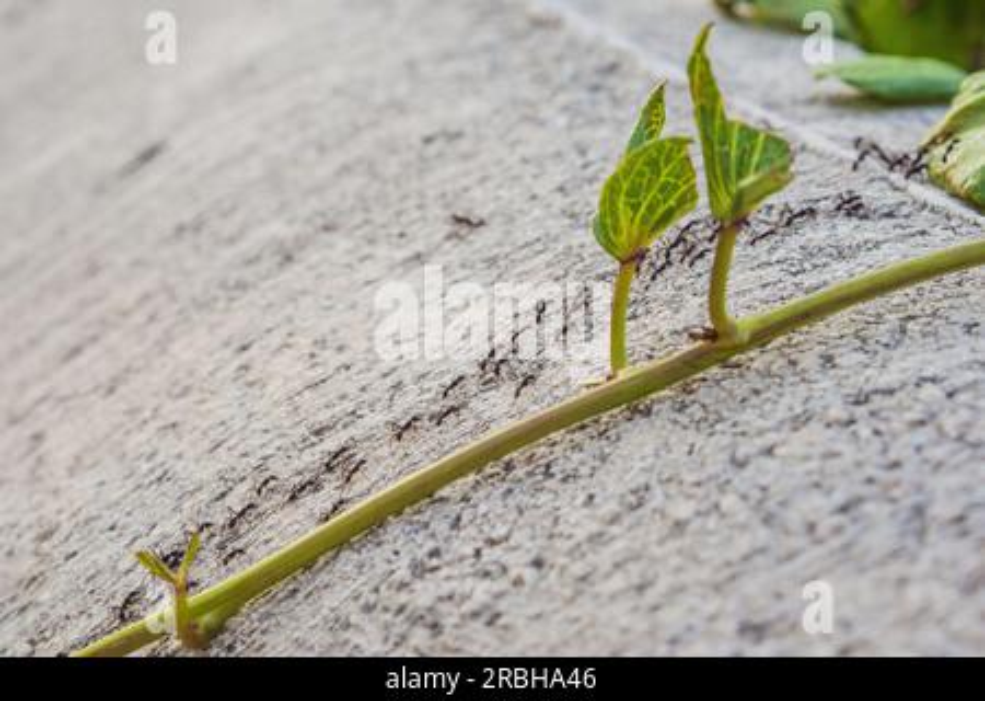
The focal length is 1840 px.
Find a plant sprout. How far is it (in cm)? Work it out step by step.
Location: (732, 174)
Endpoints: (710, 25), (736, 338)
Size in the image = sqrt((736 - 710)^2 + (338 - 25)^2) = 314 px
Real size ≈ 4.4 cm
Distance = focal length * real size / size in the image = 1840 * 4.4 / 314 = 25.8 cm
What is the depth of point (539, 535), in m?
0.263
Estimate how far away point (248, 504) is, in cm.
30.6
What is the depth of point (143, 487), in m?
0.334
